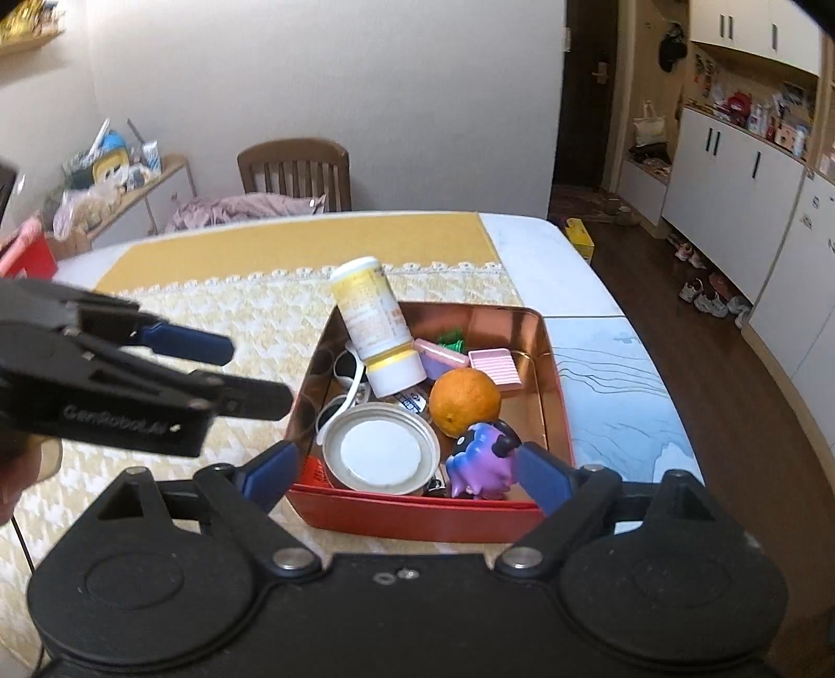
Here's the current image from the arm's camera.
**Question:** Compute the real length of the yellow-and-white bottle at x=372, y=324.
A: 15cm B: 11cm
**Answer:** B: 11cm

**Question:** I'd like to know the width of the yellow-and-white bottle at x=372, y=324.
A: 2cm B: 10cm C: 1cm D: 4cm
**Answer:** D: 4cm

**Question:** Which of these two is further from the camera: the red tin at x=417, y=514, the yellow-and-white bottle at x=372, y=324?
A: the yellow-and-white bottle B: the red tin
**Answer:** A: the yellow-and-white bottle

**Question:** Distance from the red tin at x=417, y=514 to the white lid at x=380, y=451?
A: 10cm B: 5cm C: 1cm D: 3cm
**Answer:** B: 5cm

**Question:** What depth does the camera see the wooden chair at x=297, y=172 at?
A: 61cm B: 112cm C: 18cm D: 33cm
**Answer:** B: 112cm

